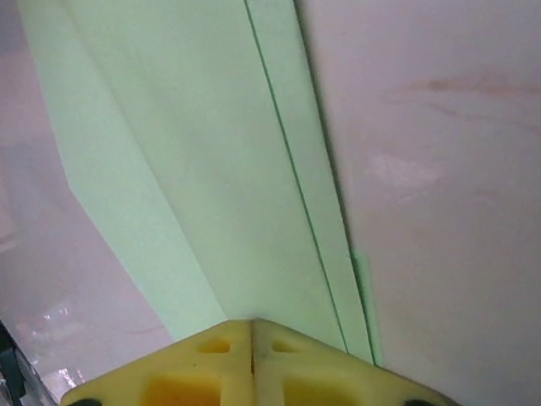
**What is the Euclidean distance between the folded layers at pixel (162, 105) and pixel (540, 368)? Round it.**
7 cm

**depth of the folded layers at pixel (162, 105)
Round it.**
9 cm

**Estimate how far from the lens pixel (540, 368) is. Round it.**
6 cm

